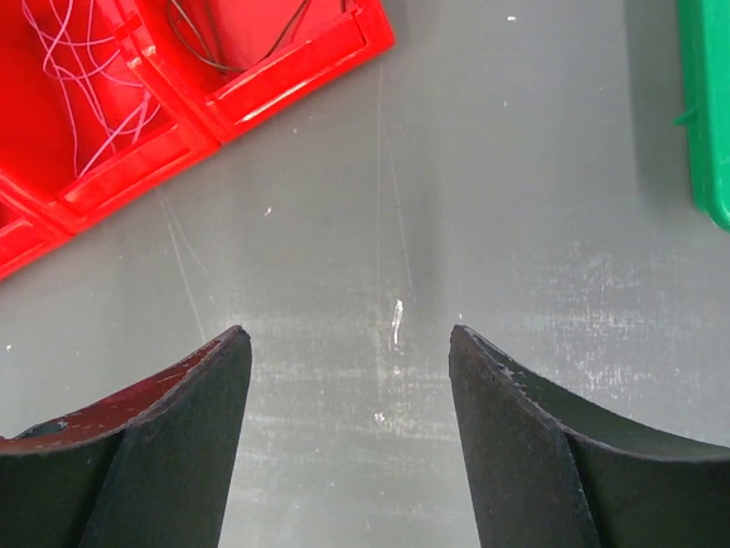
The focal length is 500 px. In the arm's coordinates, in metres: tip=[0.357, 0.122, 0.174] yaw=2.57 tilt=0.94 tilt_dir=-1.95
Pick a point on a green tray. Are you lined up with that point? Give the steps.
Green tray: pixel (724, 118)
Spot straight below the gripper: (417, 313)
Gap right in the picture ≈ 0.141 m
Gap up in the picture ≈ 0.088 m
Picture right, in the arm's axes = (cos(yaw), sin(yaw)) = (cos(2.57), sin(2.57)) = (-0.841, 0.541)
Picture up, in the arm's axes = (-sin(yaw), cos(yaw)) = (-0.541, -0.841)
Move = gap right × picture right + gap up × picture up = 0.141 × (-0.841, 0.541) + 0.088 × (-0.541, -0.841) = (-0.166, 0.002) m
Target = tip + move = (0.357, 0.122) + (-0.166, 0.002) = (0.191, 0.124) m
Length of the move = √((-0.166)² + 0.002²) = 0.166 m
Lined up (within 0.02 m)? 0.166 ≥ 0.02, so no
